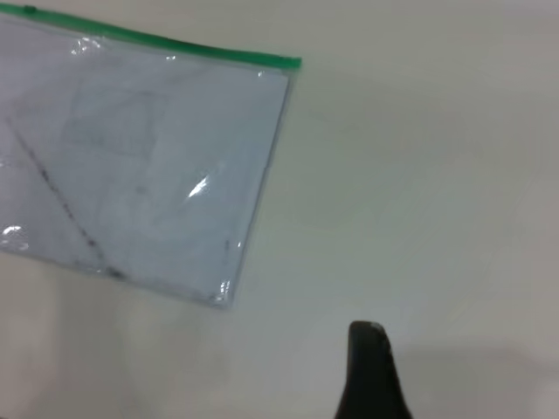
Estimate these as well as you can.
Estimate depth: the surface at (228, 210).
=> 46.6 cm
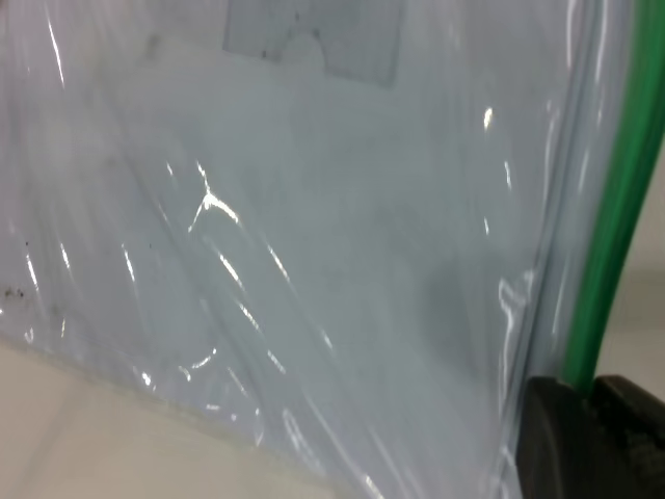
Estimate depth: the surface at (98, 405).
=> 20.7 cm
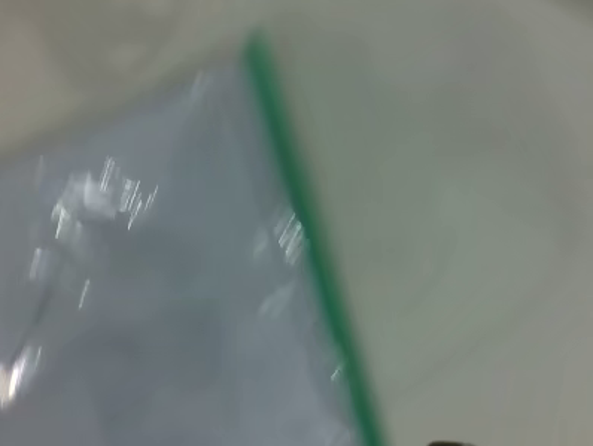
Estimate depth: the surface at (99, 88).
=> 50.0 cm
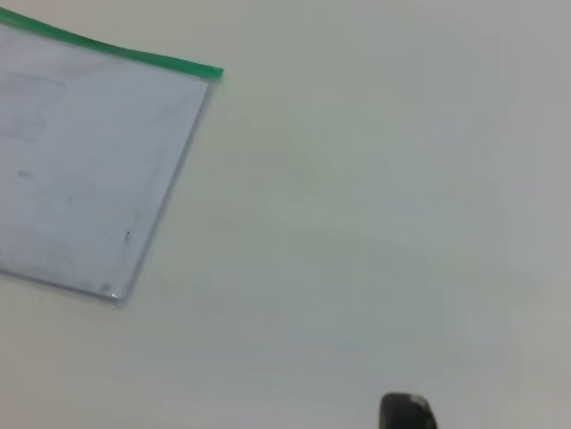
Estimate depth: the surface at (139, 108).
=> 60.1 cm
